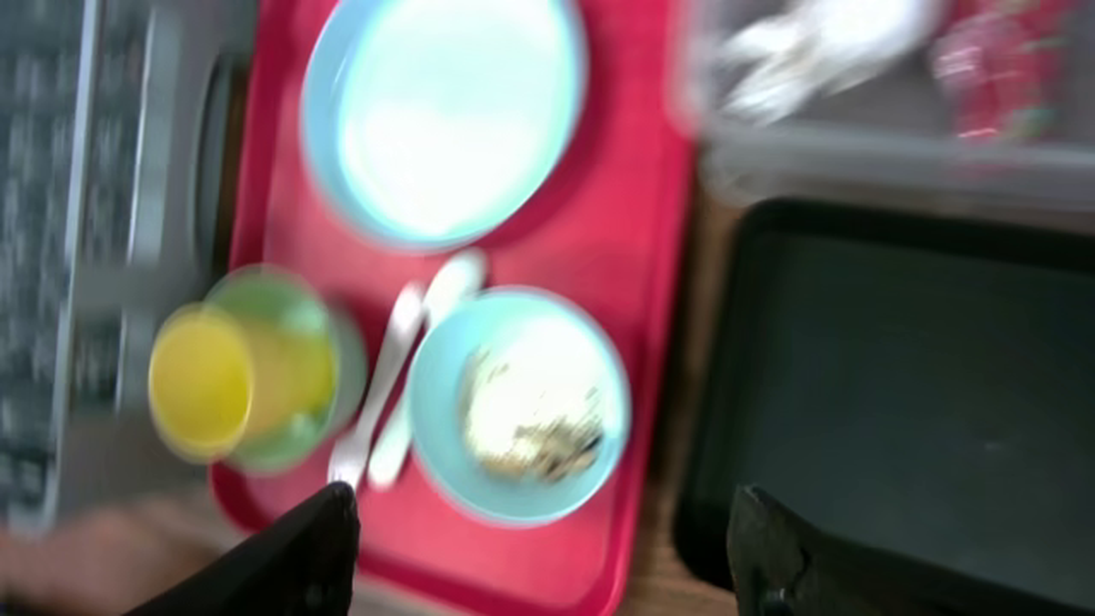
From the camera, how far is the light blue bowl at (510, 310)? (in millimetres) 290
How wide does the light blue bowl at (510, 310) measure? (in millimetres) 120
